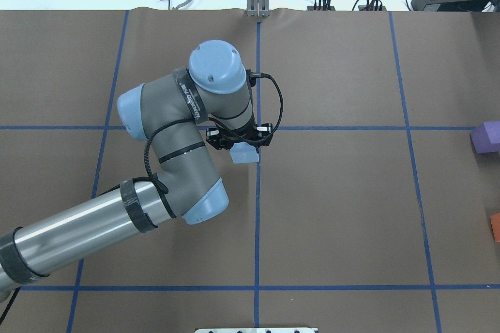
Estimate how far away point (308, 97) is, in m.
0.937
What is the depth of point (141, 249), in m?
0.787
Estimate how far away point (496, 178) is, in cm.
85.6
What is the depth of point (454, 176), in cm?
85.7
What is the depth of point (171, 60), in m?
0.976
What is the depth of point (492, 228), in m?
0.809
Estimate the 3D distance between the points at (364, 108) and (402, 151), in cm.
15.4
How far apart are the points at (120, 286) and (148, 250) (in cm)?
9.5
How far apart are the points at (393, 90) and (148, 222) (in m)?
0.751
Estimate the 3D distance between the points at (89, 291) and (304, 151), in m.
0.599
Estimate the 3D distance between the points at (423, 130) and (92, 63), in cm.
94.0
